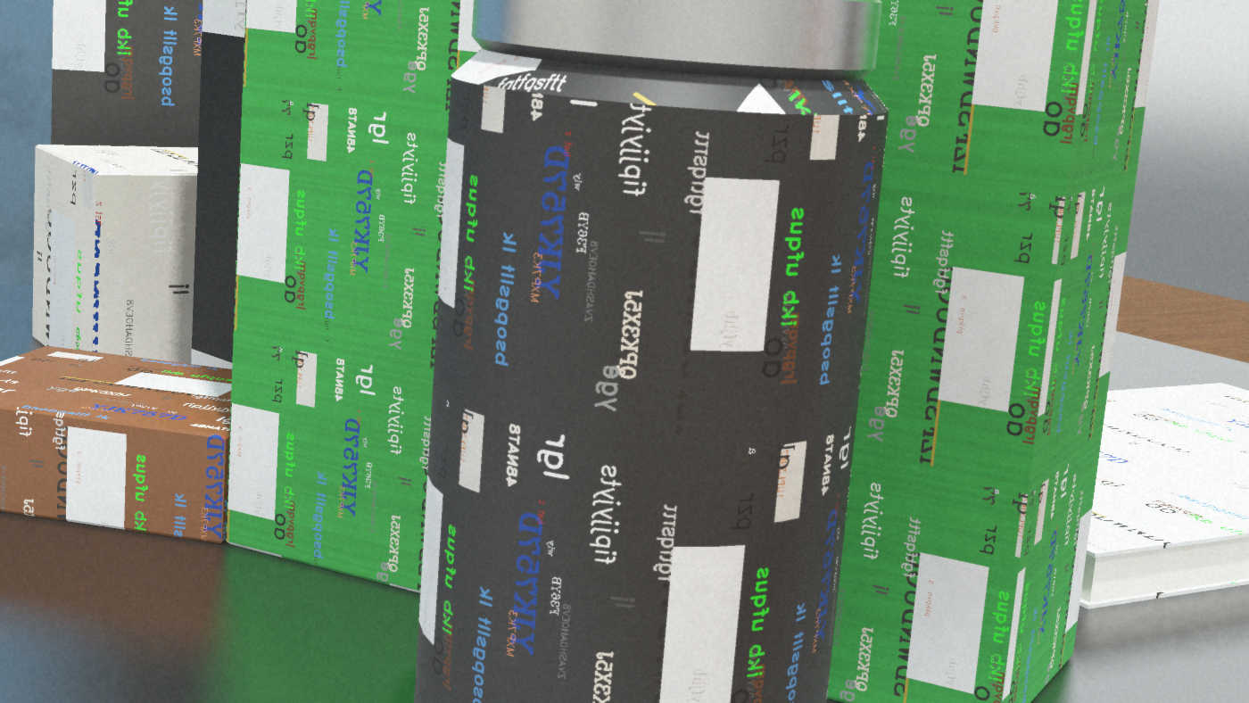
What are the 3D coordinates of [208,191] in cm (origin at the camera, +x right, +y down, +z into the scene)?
(-12.3, -4.7, 55.4)

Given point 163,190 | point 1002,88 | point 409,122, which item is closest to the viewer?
point 1002,88

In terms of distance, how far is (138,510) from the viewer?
46.3cm

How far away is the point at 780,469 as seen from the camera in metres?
0.308

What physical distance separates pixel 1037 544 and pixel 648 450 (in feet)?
0.375

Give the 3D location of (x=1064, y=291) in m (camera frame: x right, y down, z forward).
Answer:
(0.086, -0.012, 0.365)

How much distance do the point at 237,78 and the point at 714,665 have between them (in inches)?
11.48

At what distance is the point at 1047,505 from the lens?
1.250 ft

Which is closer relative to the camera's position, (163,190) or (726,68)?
(726,68)

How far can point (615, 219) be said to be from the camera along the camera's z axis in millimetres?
293

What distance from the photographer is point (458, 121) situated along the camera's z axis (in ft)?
1.027

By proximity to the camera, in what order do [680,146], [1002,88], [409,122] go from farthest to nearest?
1. [409,122]
2. [1002,88]
3. [680,146]

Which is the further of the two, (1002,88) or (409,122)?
(409,122)

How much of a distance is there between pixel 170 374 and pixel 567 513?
240mm

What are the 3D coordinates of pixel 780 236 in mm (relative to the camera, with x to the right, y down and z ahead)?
(25, -18, 297)

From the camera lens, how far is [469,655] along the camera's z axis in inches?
12.52

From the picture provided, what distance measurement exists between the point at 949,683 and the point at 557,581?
10.9 centimetres

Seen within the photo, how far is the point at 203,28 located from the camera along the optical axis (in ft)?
1.799

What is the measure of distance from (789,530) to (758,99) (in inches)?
2.84

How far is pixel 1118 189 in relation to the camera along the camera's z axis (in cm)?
39.2

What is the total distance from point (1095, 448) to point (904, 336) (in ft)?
0.226

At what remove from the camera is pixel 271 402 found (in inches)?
17.62
